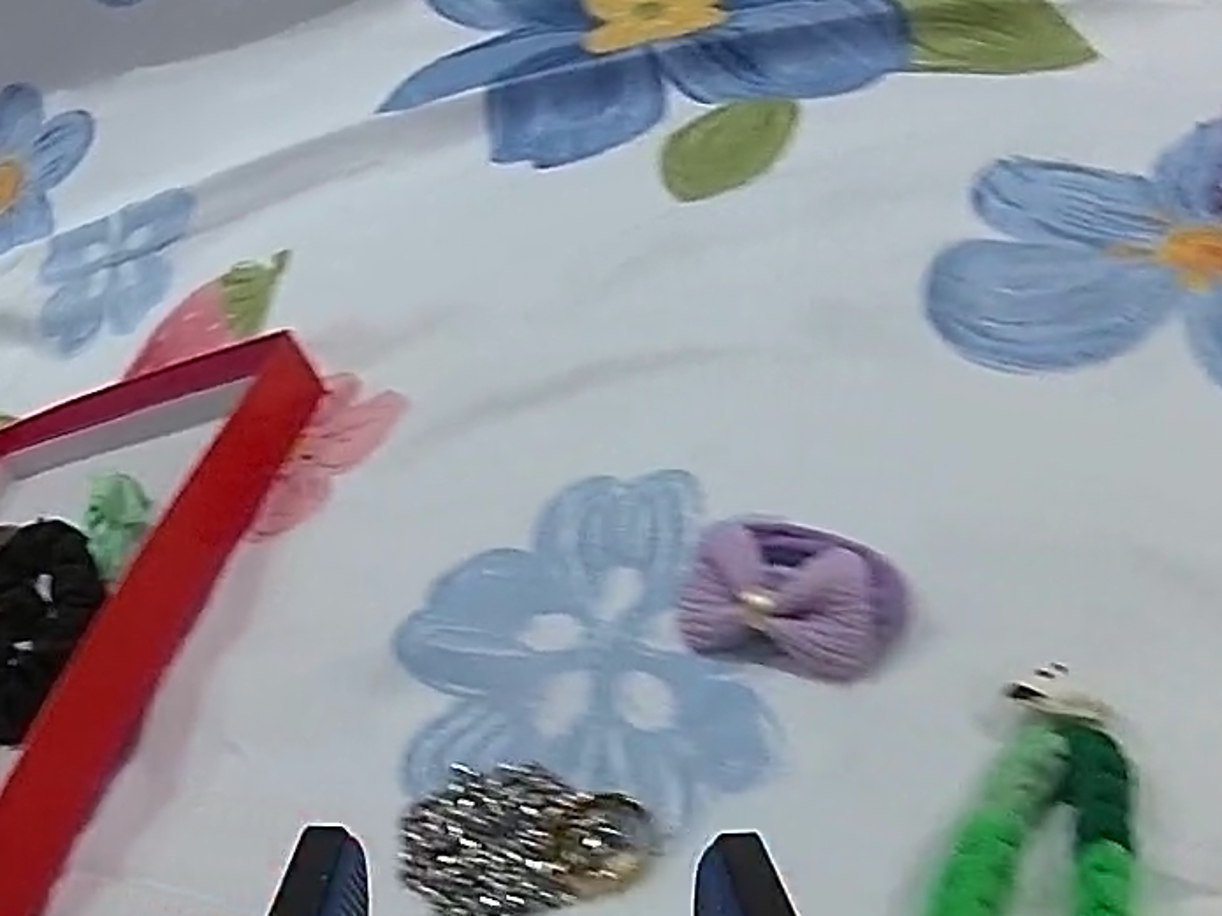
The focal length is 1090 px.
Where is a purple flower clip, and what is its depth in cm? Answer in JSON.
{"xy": [820, 598], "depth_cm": 22.0}
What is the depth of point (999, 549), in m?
0.224
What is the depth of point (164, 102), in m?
0.577
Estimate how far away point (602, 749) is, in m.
0.238
